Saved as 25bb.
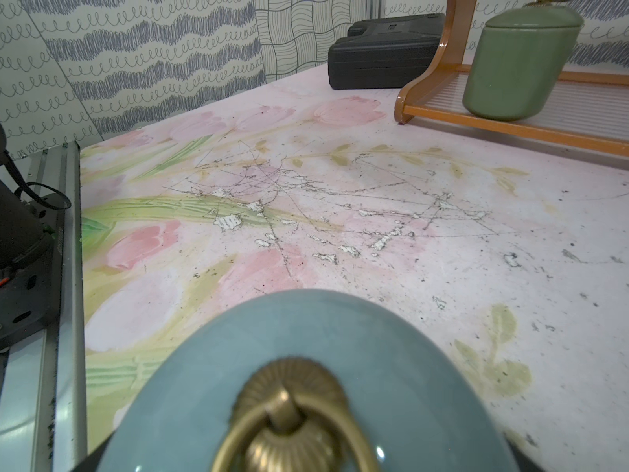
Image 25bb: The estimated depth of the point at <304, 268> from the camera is 20.1 cm.
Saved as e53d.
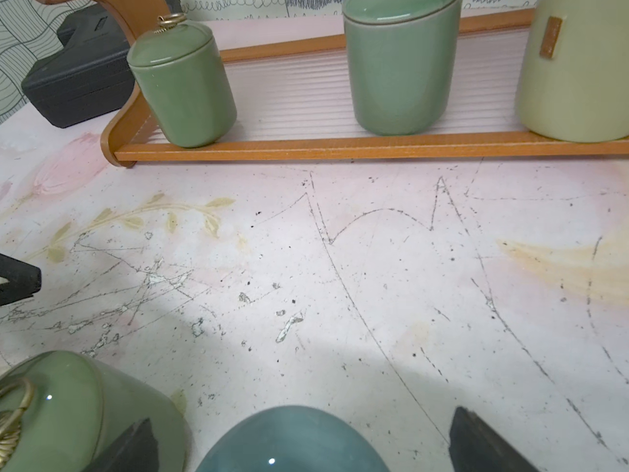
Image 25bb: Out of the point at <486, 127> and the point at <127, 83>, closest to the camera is the point at <486, 127>.
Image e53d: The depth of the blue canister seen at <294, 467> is 9.5 cm.
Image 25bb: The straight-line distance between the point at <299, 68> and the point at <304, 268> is 58.9 cm.
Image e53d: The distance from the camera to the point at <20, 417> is 11.9 cm.
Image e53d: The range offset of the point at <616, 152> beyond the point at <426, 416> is 5.1 cm.
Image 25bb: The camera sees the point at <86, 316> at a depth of 18.6 cm.
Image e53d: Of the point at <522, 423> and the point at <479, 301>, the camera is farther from the point at <479, 301>.
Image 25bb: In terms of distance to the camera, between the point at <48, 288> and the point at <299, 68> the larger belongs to the point at <299, 68>.
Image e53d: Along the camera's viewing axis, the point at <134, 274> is 26.6 cm out.
